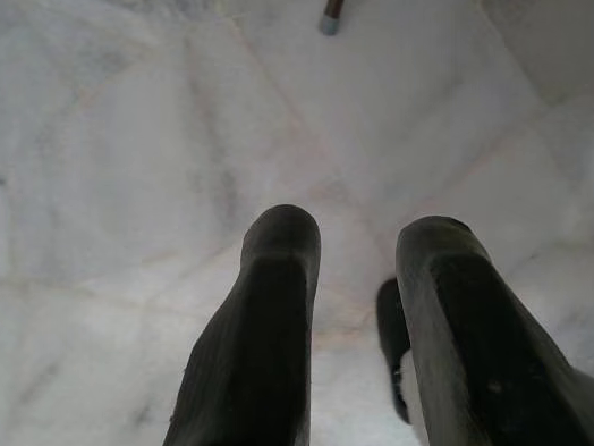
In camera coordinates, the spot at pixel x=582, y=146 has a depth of 59.1 centimetres.
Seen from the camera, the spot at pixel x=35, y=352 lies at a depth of 71.4 centimetres.
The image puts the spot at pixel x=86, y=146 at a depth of 69.3 centimetres.
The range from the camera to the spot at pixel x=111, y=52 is 68.4 centimetres.
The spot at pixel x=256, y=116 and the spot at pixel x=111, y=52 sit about 23.7 centimetres from each other.
